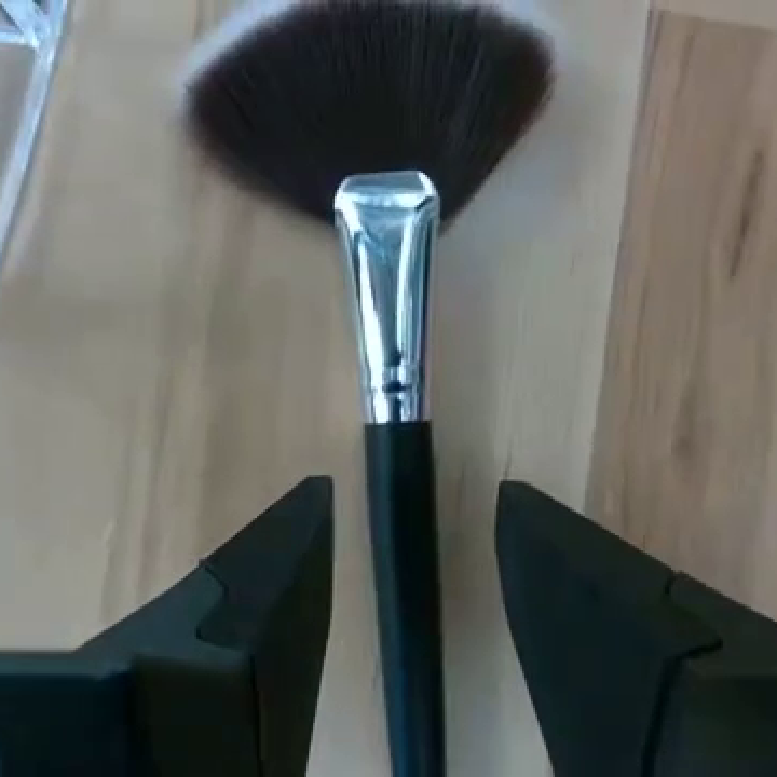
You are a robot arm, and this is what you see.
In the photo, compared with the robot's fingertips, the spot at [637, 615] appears lower.
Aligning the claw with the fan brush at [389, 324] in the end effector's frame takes 0.6 cm to the left and 2.5 cm up.
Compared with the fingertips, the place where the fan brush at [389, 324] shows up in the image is higher.
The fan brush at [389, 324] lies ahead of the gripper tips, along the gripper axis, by 2.3 cm.
